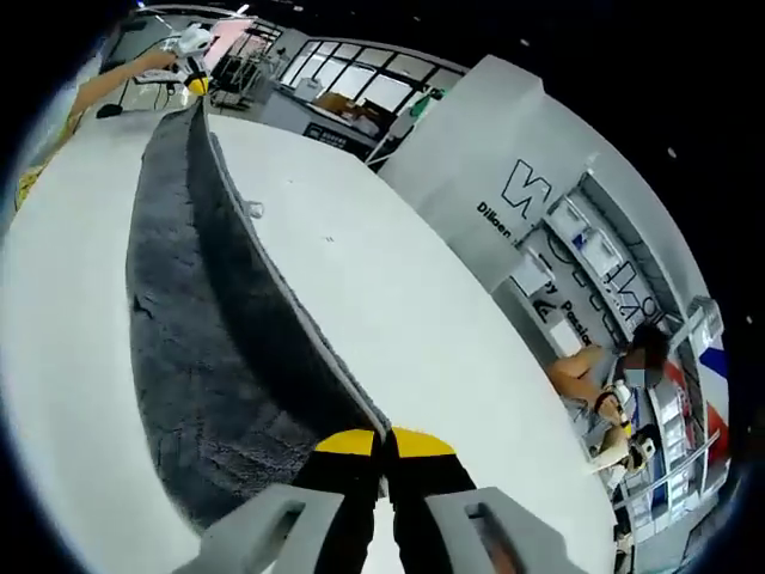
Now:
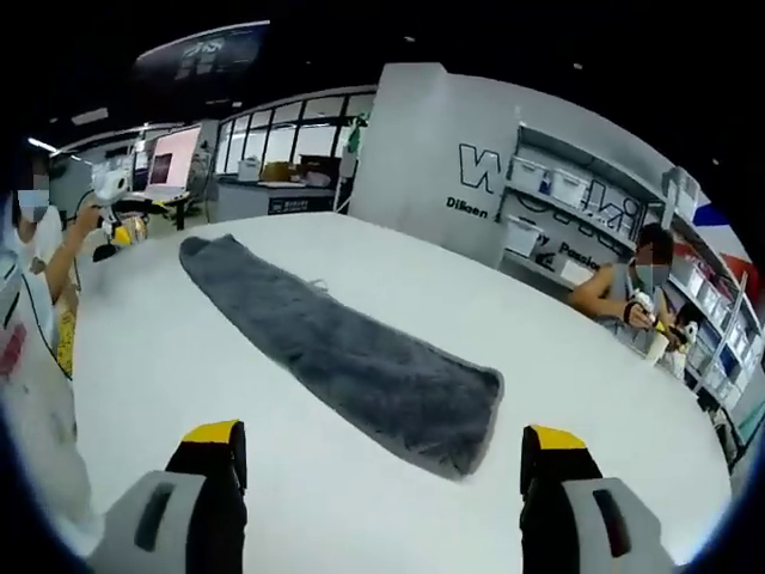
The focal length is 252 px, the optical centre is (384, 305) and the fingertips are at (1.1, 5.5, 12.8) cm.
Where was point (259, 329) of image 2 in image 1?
[141, 228]
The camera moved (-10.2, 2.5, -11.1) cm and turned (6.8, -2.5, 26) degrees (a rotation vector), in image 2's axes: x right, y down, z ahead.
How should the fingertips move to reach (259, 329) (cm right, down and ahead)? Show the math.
Same point in image 1: (141, 228)
Lens distortion: too large to triangulate
Estimated depth ≈ 31.7 cm
Right of the camera ≈ -17.2 cm
Down from the camera ≈ 3.3 cm
From the fingertips = (right, down, depth) − fingertips = (-17.2, 3.3, 31.7) − (1.1, 5.5, 12.8) = (-18.3, -2.2, 18.9) cm
Between the fingers? no
